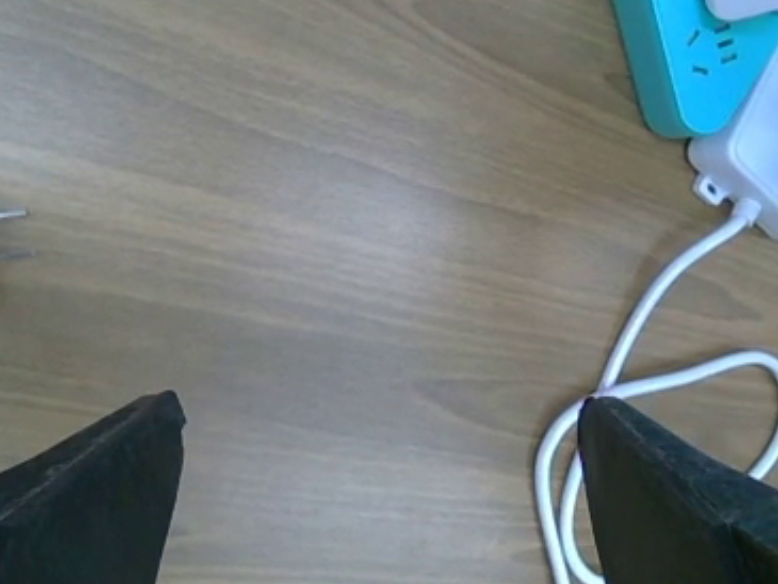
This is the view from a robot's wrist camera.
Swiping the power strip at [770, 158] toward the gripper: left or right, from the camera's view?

left

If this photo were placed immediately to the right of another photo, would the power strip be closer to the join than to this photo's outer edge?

no

